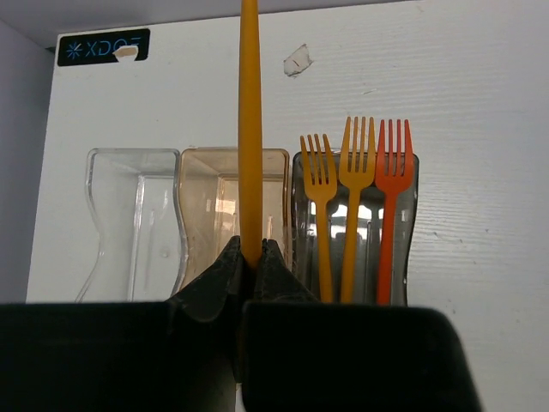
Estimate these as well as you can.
1. What is the depth value of the point at 365,41? (Unit: meters) Digits only.
0.292
2. What is the depth value of the point at 510,252? (Unit: meters) Digits only.
0.250
3. What is the depth value of the point at 278,258? (Unit: meters) Digits only.
0.116
4. What is the depth value of the point at 154,210? (Unit: meters) Digits only.
0.319
5. What is the depth value of the point at 523,314? (Unit: meters) Digits only.
0.244
6. What is the depth value of the point at 380,272? (Unit: meters) Digits only.
0.238
7. How far does the camera sit from the point at 105,293? (Unit: meters) Digits only.
0.320
